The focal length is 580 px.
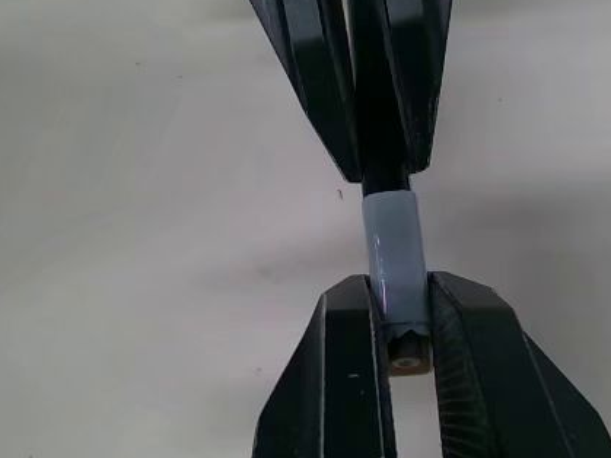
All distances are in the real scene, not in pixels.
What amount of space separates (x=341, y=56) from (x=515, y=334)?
5.5 cm

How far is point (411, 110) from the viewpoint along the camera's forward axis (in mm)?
99

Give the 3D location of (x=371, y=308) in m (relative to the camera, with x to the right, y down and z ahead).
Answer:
(0.009, 0.011, 0.081)

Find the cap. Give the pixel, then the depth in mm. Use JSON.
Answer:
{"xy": [392, 255], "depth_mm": 96}

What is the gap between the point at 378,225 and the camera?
9.8cm

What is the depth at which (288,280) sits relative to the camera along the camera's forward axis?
0.18 m

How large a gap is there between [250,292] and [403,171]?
0.08 metres

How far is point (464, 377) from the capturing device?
69 mm

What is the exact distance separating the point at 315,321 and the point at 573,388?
3.4cm

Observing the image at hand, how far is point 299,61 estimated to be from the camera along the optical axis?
0.321ft

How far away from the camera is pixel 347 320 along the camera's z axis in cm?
7.7

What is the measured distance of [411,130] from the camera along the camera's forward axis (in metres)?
0.10

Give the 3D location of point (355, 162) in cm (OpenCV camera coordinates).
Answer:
(0.9, -1.2, 10.2)

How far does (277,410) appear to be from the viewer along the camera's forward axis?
2.64 inches
